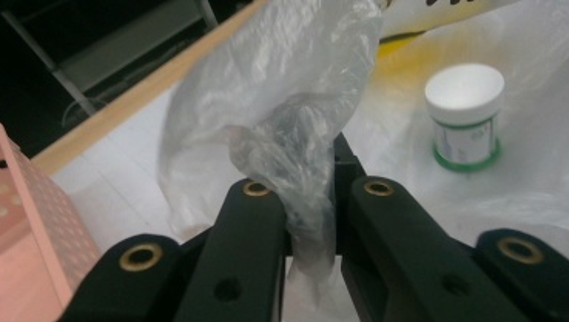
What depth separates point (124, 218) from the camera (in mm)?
269

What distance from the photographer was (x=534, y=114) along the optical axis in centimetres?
23.0

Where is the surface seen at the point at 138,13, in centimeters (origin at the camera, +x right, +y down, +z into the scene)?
(-66.2, -66.9, 150.0)

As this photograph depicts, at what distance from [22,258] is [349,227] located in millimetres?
298

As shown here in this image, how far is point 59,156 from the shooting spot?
377mm

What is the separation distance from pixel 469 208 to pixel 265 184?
16.3 centimetres

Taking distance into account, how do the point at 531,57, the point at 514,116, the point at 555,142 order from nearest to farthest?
the point at 555,142
the point at 514,116
the point at 531,57

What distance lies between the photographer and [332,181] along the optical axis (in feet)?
0.289

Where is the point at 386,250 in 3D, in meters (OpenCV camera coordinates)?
(0.019, 0.016, 0.061)

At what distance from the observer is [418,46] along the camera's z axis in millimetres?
314

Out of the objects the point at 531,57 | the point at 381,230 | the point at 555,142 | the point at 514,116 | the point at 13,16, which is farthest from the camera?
the point at 13,16

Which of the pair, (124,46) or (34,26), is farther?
(124,46)

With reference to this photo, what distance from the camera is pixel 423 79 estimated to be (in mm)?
284

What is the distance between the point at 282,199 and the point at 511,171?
188 mm

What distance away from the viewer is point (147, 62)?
163.2 cm

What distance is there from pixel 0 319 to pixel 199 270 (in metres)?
0.272

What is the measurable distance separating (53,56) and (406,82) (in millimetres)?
1496

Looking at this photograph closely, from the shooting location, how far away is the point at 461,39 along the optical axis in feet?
1.005

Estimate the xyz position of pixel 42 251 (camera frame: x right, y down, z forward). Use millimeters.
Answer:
(-110, 41, 151)

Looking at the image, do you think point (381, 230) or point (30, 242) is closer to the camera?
point (381, 230)

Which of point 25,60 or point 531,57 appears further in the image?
point 25,60

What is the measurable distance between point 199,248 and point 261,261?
0.059 feet

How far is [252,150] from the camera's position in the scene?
92mm
